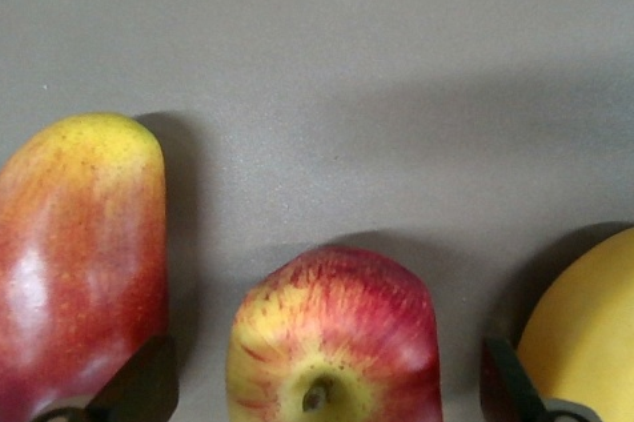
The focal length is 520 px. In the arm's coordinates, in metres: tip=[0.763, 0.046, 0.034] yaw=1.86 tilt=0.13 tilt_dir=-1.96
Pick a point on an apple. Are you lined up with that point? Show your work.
Apple: pixel (333, 366)
Where the gripper would land: (328, 365)
Offset right in the picture: about 0.006 m
Offset up in the picture: about 0.009 m
Picture right, in the arm's axes = (cos(yaw), sin(yaw)) = (cos(1.86), sin(1.86)) = (-0.285, 0.958)
Picture up, in the arm's axes = (-sin(yaw), cos(yaw)) = (-0.958, -0.285)
Move = offset right * picture right + offset up * picture up = 0.006 * (-0.285, 0.958) + 0.009 * (-0.958, -0.285) = (-0.010, 0.003) m
Goal = tip + move = (0.763, 0.046) + (-0.010, 0.003) = (0.753, 0.049) m
Length of the move = sqrt((-0.010)^2 + 0.003^2) = 0.010 m
Lined up (within 0.02 m)? 0.010 < 0.02, so yes
